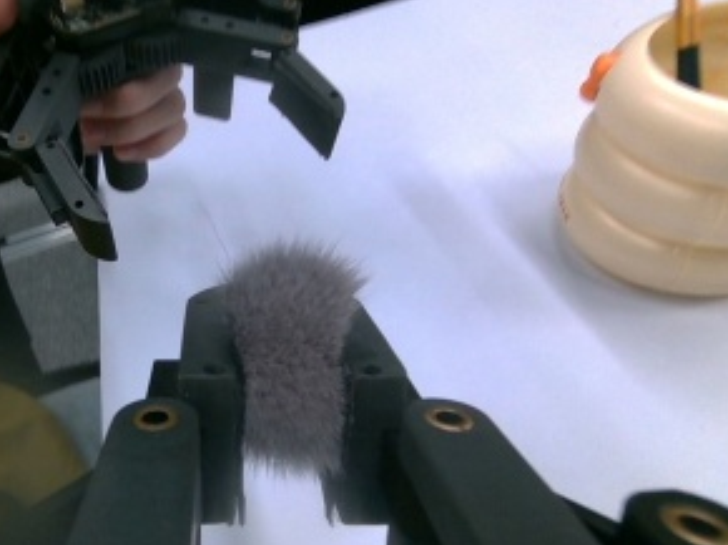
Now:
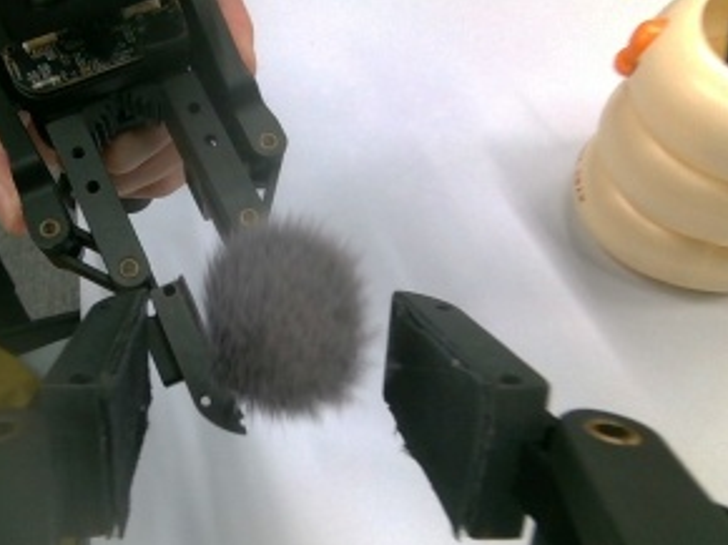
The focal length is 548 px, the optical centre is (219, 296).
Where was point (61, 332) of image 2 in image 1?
[77, 376]
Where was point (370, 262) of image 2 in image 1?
[373, 284]
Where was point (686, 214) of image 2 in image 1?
[661, 218]
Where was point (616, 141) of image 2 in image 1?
[590, 160]
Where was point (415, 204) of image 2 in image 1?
[413, 232]
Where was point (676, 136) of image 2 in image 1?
[640, 145]
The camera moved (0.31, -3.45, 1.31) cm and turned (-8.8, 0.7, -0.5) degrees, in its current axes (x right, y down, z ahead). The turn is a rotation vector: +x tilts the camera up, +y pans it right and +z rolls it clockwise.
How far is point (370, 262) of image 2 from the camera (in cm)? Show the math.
In image 1: (373, 284)
Lens distortion: small
Corrected for the turn = (373, 284) rotated by (8.8, -0.7, 0.5) degrees = (369, 200)
Disparity in y = 200 - 262 = -62 px
Pixels from centre = 200 - 296 = -96 px
Depth = (focal length * move down - pixels from centre * move ahead) / disparity = (548 * (-3.45) - (-96) * 1.31) / (-62) = (-1890.6 - (-125.76)) / (-62) = -1764.84 / (-62) = 28.5 cm
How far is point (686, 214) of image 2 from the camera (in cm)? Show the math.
In image 1: (661, 218)
Lens distortion: small
Corrected for the turn = (661, 218) rotated by (8.8, -0.7, 0.5) degrees = (666, 135)
Disparity in y = 135 - 214 = -79 px
Pixels from centre = 135 - 296 = -161 px
Depth = (focal length * move down - pixels from centre * move ahead) / disparity = (548 * (-3.45) - (-161) * 1.31) / (-79) = (-1890.6 - (-210.91)) / (-79) = -1679.69 / (-79) = 21.3 cm
